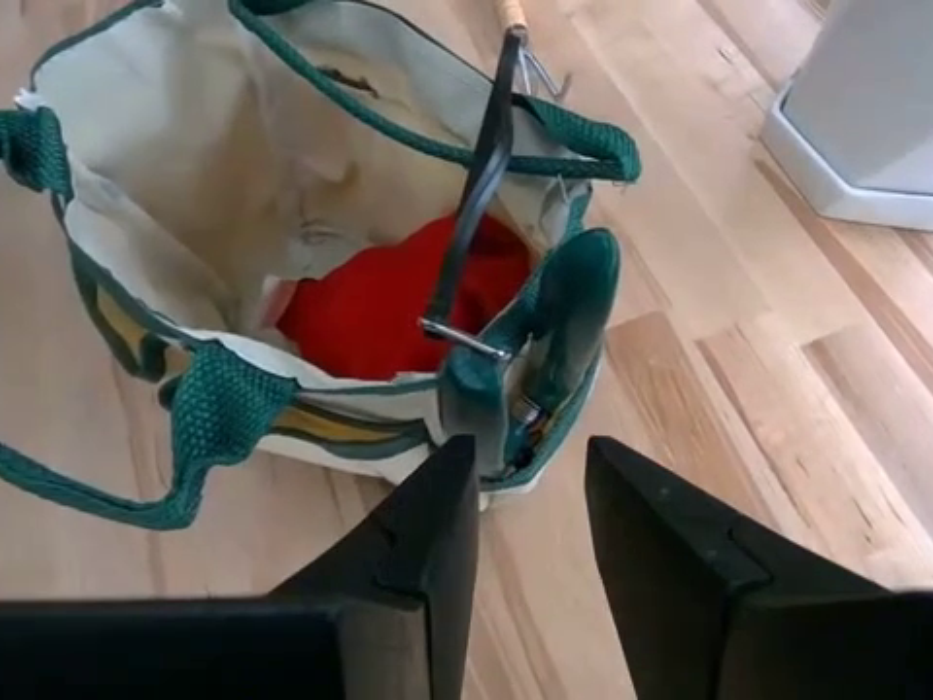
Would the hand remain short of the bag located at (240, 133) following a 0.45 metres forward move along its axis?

no

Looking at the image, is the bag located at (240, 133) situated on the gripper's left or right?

left

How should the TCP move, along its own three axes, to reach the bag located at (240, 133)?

0.113 metres to the left / 0.049 metres up / 0.182 metres forward

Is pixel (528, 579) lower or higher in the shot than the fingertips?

lower

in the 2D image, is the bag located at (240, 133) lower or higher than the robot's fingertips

higher

